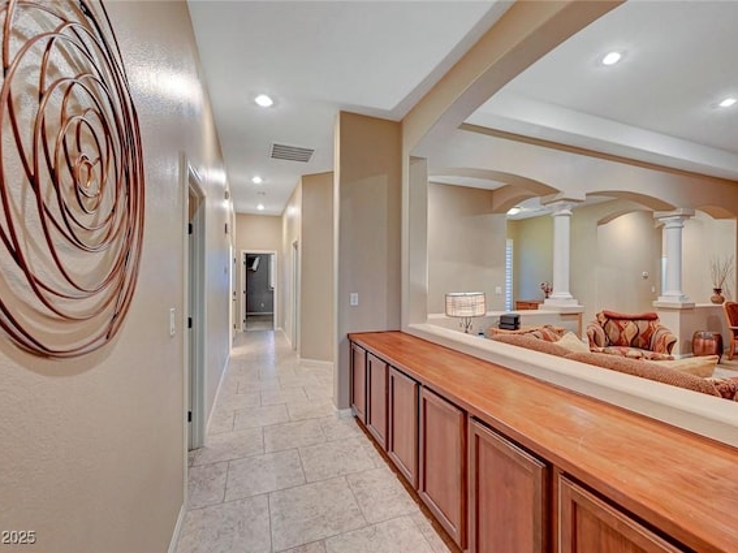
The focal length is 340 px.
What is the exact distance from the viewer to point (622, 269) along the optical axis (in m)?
7.81

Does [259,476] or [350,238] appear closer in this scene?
[259,476]

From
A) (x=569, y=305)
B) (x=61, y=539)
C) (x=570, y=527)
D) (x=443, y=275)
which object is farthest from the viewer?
(x=443, y=275)

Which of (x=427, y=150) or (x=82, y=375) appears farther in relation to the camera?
(x=427, y=150)

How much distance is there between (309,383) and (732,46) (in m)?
5.25

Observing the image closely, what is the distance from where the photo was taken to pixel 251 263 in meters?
12.5

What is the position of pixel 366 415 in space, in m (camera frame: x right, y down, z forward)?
(-0.02, 1.23, 2.96)

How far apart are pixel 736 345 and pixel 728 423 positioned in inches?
264

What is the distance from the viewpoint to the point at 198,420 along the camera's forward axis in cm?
284

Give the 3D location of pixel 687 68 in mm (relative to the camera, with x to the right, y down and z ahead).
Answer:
(2785, -1815, 2838)

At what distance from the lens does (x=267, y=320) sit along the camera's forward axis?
11.2 m

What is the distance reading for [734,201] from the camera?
547cm

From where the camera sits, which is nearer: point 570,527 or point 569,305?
point 570,527

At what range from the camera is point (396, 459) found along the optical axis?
92.2 inches

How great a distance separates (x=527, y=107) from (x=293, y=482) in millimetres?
3950

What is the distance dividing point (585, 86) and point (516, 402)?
3186 millimetres

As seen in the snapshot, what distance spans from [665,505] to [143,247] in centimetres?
184

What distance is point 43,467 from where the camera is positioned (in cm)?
72

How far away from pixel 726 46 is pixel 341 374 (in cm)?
430

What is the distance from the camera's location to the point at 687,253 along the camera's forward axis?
7.50 metres

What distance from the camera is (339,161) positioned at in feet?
11.0

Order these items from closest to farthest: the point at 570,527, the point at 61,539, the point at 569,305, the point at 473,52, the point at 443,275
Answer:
the point at 61,539, the point at 570,527, the point at 473,52, the point at 569,305, the point at 443,275

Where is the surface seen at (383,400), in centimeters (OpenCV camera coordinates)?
(12, 96, 259)
